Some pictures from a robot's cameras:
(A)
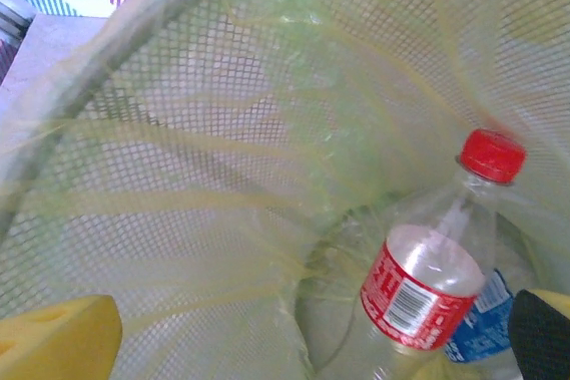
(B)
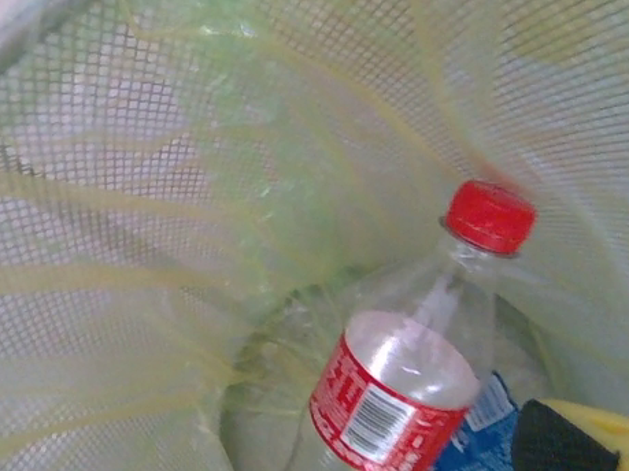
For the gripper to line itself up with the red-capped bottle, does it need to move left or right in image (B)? right
